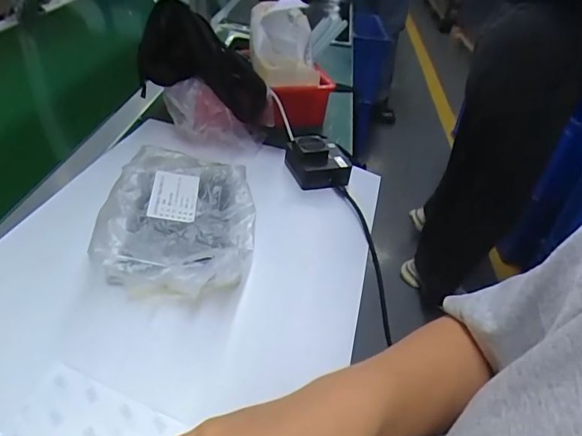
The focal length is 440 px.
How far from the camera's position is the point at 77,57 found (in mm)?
1161

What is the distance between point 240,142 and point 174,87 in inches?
4.75

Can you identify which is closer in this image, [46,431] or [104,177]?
[46,431]

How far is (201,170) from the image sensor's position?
0.511m

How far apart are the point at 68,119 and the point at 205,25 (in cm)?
87.5

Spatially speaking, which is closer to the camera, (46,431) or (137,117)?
(46,431)

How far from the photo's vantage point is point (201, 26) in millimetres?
557

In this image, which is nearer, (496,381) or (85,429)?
(496,381)

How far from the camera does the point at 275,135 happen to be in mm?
645

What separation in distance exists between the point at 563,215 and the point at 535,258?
0.193 meters

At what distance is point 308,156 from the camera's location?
0.586m

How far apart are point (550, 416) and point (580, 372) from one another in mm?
25

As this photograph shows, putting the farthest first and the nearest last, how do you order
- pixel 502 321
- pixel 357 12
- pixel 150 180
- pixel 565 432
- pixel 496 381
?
1. pixel 357 12
2. pixel 150 180
3. pixel 502 321
4. pixel 496 381
5. pixel 565 432

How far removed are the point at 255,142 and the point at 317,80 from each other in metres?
0.164

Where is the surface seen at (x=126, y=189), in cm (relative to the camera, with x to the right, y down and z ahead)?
(-17.6, -3.0, 46.1)

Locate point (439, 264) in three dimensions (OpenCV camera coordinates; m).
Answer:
(0.506, 0.157, 1.512)

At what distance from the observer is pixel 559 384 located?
223 millimetres

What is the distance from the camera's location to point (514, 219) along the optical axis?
54.86 inches

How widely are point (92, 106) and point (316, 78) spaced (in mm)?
855

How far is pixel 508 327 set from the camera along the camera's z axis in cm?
29.5

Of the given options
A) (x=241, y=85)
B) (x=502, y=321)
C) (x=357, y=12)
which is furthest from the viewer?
(x=357, y=12)

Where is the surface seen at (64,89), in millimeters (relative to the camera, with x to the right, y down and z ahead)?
(-629, -356, 1186)

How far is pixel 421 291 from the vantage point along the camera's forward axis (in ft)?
4.908
